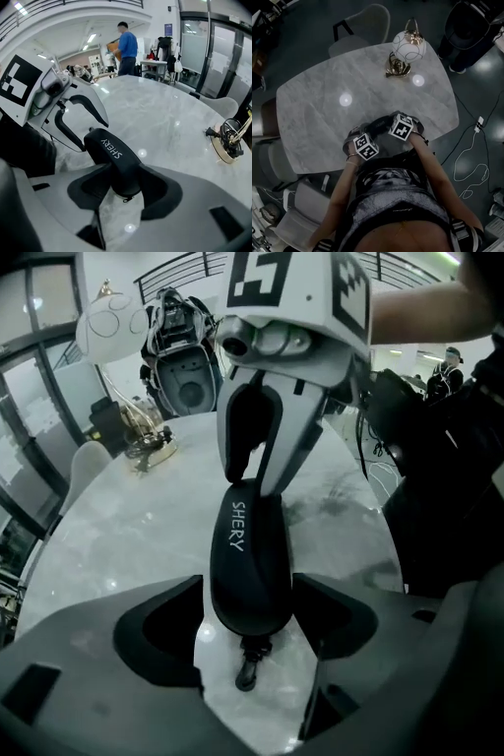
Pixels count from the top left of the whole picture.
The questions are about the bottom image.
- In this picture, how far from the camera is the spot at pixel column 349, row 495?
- 20.1 centimetres
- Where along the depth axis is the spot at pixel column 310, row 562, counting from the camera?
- 14.9 centimetres
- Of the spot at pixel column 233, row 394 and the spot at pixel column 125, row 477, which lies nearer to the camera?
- The spot at pixel column 233, row 394
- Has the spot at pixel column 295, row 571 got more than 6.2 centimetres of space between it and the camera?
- Yep
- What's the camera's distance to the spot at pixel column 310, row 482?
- 22.4 centimetres
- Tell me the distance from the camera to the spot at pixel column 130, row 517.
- 20.5 centimetres
